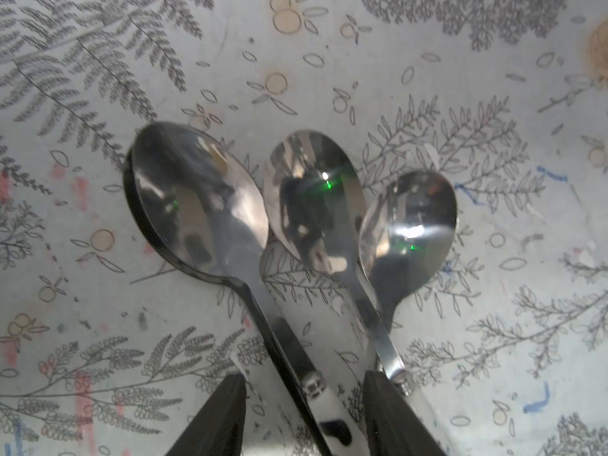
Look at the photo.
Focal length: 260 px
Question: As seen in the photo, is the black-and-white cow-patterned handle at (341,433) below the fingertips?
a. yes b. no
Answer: a. yes

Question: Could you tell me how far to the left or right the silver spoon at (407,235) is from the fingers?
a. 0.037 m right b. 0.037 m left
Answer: a. 0.037 m right

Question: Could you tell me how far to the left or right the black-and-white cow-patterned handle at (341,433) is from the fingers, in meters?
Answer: 0.014 m right.

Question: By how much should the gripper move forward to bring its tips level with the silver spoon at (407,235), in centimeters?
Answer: 2.1 cm.

